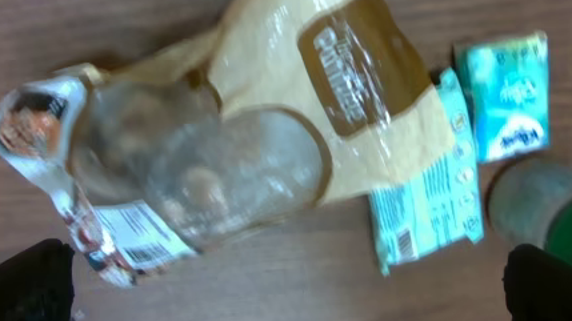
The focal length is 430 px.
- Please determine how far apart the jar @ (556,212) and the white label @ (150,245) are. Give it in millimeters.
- about 234 millimeters
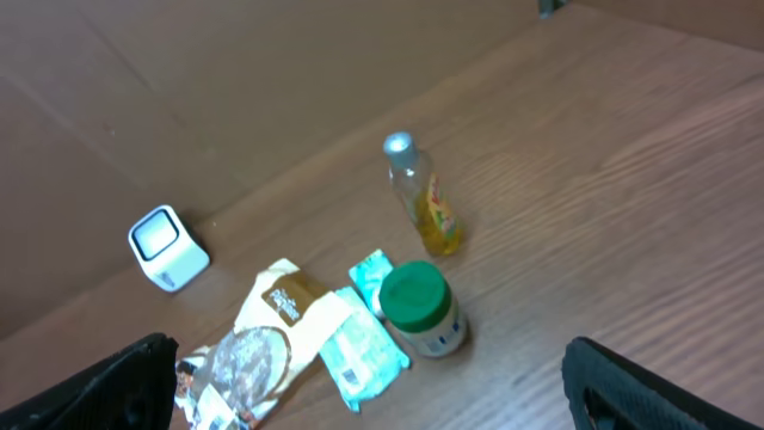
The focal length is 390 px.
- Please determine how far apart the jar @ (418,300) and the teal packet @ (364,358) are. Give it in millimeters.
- about 105 millimeters
